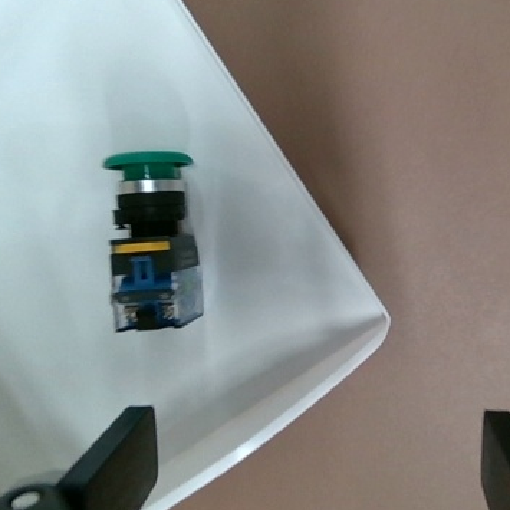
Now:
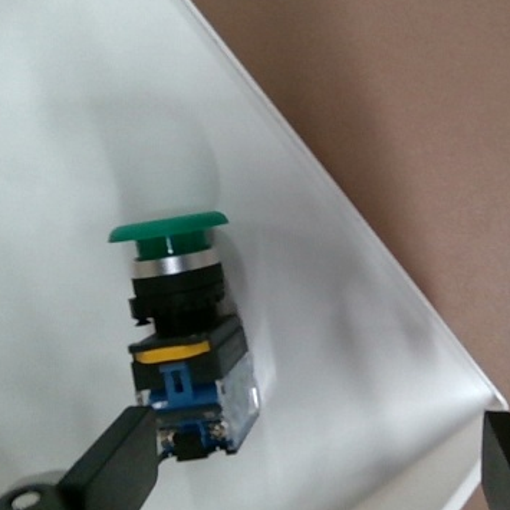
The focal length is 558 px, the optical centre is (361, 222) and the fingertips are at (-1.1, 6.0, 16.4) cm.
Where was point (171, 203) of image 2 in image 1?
[151, 147]
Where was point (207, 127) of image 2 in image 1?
[185, 93]
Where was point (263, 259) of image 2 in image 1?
[218, 198]
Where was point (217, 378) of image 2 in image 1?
[173, 270]
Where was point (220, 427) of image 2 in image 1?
[171, 308]
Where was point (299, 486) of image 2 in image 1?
[229, 370]
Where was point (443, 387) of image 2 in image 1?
[346, 305]
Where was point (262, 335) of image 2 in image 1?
[210, 255]
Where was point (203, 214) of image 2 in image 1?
[174, 153]
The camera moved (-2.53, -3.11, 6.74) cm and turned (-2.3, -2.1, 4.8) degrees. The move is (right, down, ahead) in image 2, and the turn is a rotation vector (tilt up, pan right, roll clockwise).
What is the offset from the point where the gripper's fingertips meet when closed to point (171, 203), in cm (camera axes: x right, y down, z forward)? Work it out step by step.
In image 1: (151, 147)
Lens distortion: small
Corrected for the turn = (151, 147) rotated by (2.3, 2.1, -4.8) degrees = (167, 142)
Parallax in y = 142 − 203 = -61 px
Pixels from centre = 142 − 222 = -80 px
Depth = (focal length × move down − pixels from centre × move ahead) ÷ parallax = (558 × (-3.11) − (-80) × 6.74) ÷ (-61) = (-1735.38 − (-539.2)) ÷ (-61) = -1196.18 ÷ (-61) = 19.6 cm
Right of the camera = (x − centre x) × depth ÷ focal length = (171 − 361) × 19.6 ÷ 558 = -6.7 cm
Down from the camera = (y − centre y) × depth ÷ focal length = (203 − 222) × 19.6 ÷ 558 = -0.7 cm
From the fingertips = (right, down, depth) − fingertips = (-6.7, -0.7, 19.6) − (-1.1, 6.0, 16.4) = (-5.6, -6.7, 3.2) cm
Would the fingertips close on that exact spot? no
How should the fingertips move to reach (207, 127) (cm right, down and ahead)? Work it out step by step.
In image 1: (185, 93)
Lens distortion: small
Corrected for the turn = (185, 93) rotated by (2.3, 2.1, -4.8) degrees = (195, 85)
Parallax in y = 85 − 127 = -42 px
Pixels from centre = 85 − 222 = -137 px
Depth = (focal length × move down − pixels from centre × move ahead) ÷ parallax = (558 × (-3.11) − (-137) × 6.74) ÷ (-42) = (-1735.38 − (-923.38)) ÷ (-42) = -812 ÷ (-42) = 19.3 cm
Right of the camera = (x − centre x) × depth ÷ focal length = (207 − 361) × 19.3 ÷ 558 = -5.3 cm
Down from the camera = (y − centre y) × depth ÷ focal length = (127 − 222) × 19.3 ÷ 558 = -3.3 cm
From the fingertips = (right, down, depth) − fingertips = (-5.3, -3.3, 19.3) − (-1.1, 6.0, 16.4) = (-4.2, -9.3, 2.9) cm
Would the fingertips close on that exact spot? no
